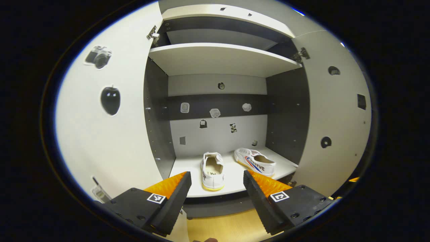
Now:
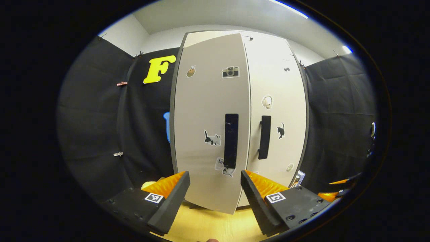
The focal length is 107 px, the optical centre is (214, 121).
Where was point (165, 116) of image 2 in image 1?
hidden
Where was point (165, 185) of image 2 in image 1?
on the gripper
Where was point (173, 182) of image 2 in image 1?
on the gripper
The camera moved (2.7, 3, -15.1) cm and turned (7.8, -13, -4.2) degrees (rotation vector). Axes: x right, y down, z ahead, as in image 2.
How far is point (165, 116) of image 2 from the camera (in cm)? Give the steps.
In image 1: hidden, so can't triangulate
Estimated depth ≈ 75.0 cm
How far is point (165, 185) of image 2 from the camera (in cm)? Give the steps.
In image 1: it moves with the camera, so can't triangulate
Estimated depth ≈ 9.2 cm
